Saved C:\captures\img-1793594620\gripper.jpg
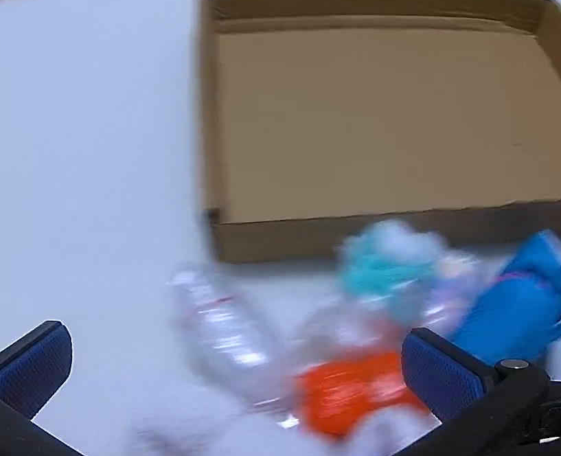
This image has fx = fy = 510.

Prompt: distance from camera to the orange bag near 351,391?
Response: 224 mm

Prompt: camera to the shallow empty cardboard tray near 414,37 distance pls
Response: 411 mm

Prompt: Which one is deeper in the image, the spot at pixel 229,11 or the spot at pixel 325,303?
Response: the spot at pixel 229,11

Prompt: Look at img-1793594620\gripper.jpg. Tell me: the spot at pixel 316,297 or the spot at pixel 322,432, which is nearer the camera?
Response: the spot at pixel 322,432

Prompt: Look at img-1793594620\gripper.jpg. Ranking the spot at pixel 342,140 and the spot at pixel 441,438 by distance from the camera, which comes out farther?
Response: the spot at pixel 342,140

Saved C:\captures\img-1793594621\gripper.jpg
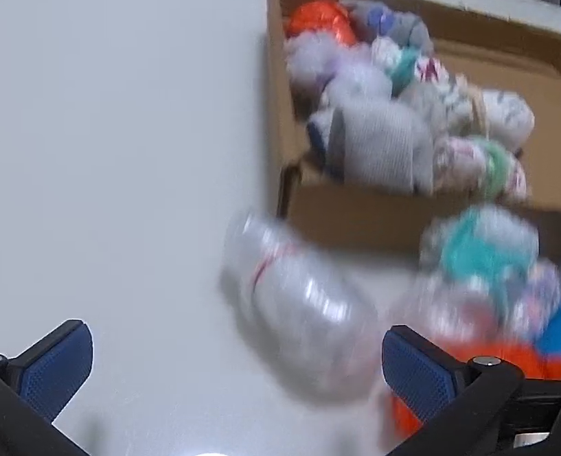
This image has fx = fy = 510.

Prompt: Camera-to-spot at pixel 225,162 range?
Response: 286 mm

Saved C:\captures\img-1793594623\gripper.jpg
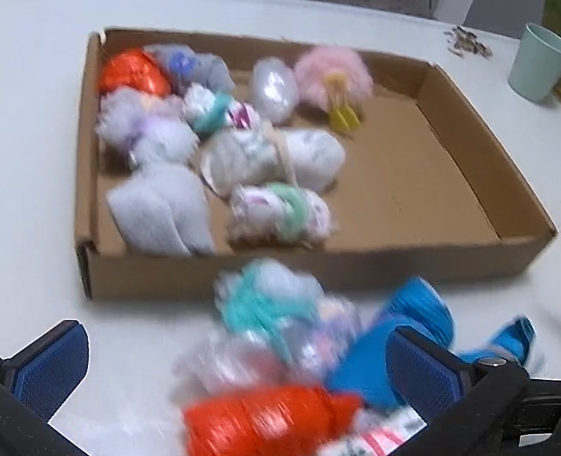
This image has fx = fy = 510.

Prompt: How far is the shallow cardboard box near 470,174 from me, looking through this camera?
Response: 428 mm

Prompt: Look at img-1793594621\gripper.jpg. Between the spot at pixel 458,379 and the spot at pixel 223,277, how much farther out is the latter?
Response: 135 mm

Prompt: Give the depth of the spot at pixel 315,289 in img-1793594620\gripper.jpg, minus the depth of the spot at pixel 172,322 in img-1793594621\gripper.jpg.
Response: 71 mm

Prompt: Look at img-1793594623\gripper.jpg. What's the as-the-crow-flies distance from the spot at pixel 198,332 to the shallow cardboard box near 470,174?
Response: 281 mm

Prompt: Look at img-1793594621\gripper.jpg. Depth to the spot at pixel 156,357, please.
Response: 204 mm

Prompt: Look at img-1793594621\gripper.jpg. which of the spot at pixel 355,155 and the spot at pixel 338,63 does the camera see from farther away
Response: the spot at pixel 338,63

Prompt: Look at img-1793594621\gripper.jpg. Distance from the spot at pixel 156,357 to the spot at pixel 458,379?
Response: 138 mm

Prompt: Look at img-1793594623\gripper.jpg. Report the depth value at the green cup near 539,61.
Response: 556 mm

